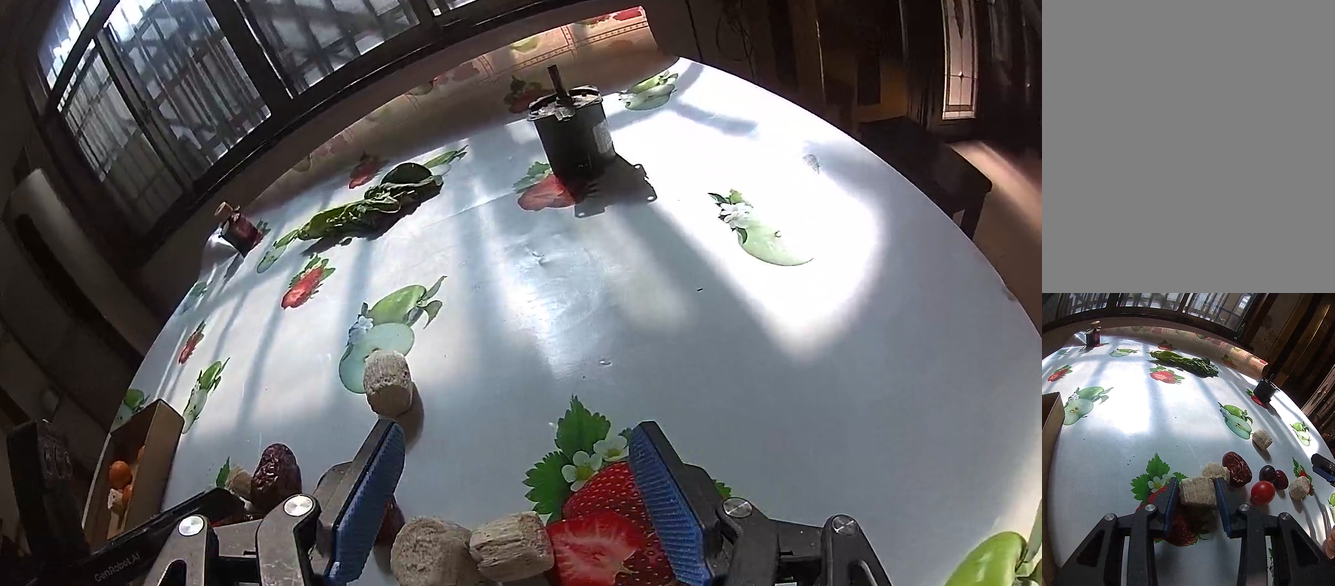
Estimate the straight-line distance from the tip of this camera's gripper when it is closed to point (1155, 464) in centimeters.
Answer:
4.5

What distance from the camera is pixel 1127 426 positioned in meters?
0.156

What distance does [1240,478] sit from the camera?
0.134 meters

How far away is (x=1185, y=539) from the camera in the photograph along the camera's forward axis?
0.321ft

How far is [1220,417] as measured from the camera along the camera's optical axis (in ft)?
0.732

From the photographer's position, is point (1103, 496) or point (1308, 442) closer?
point (1103, 496)

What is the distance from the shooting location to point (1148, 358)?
0.314 m

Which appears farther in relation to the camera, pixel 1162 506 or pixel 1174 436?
pixel 1174 436

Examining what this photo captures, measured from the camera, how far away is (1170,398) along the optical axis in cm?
21.6

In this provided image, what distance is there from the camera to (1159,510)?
2.92 inches

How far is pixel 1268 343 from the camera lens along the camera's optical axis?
97.2 centimetres

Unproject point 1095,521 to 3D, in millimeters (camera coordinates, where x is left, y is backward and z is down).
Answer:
(81, -83, 68)

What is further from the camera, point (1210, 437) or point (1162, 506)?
point (1210, 437)

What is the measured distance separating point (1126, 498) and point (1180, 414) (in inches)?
5.29

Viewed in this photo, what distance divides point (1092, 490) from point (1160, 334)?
0.554 meters

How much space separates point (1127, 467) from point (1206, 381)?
0.263 m

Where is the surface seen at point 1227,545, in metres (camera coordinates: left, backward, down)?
(-0.036, -0.101, 0.102)

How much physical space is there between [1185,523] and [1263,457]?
15.9cm

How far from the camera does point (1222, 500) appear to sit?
8.3 centimetres

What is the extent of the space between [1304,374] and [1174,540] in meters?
1.563

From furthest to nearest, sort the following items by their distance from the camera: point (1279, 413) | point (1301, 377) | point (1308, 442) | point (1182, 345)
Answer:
point (1301, 377), point (1182, 345), point (1279, 413), point (1308, 442)

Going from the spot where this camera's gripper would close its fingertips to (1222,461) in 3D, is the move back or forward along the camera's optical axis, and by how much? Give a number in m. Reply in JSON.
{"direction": "forward", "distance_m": 0.038}

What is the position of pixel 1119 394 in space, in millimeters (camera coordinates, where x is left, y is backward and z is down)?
(108, -188, -69)

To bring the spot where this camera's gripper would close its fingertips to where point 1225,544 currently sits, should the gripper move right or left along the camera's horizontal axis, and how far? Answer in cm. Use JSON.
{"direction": "right", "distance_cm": 2.5}

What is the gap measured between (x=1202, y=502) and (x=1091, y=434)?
0.460 feet

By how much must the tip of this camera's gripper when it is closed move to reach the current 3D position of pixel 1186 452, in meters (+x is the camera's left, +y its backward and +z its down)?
(0.011, -0.030, -0.026)

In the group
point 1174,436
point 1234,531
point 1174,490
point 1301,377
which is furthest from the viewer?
point 1301,377
